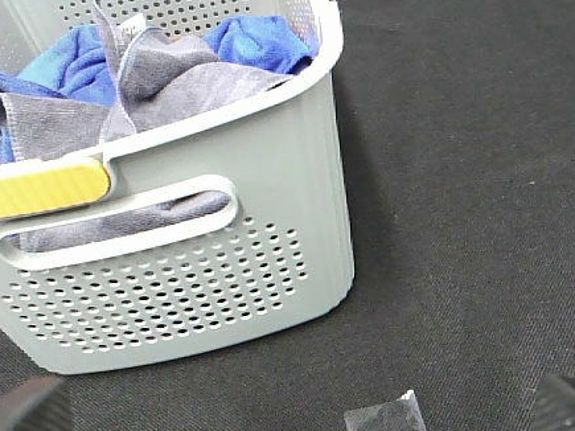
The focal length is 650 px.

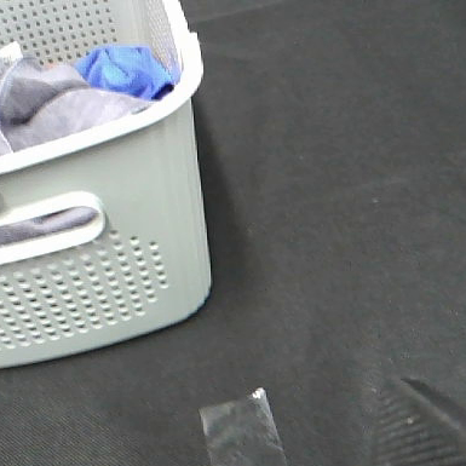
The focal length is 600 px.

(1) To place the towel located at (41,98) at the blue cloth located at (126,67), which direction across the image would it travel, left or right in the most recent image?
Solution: right
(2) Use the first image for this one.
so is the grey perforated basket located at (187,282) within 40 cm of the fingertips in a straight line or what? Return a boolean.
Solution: true
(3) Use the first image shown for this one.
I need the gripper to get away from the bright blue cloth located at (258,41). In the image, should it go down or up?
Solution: down
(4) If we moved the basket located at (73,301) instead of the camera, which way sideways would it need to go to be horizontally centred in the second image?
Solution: right
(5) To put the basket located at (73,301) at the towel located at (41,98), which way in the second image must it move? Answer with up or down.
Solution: up
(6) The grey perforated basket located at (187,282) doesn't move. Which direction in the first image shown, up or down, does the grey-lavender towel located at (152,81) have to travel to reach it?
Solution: down
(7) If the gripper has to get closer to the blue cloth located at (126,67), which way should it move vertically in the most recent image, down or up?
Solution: up
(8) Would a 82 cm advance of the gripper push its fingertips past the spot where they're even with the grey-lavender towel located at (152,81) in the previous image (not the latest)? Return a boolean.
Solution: true
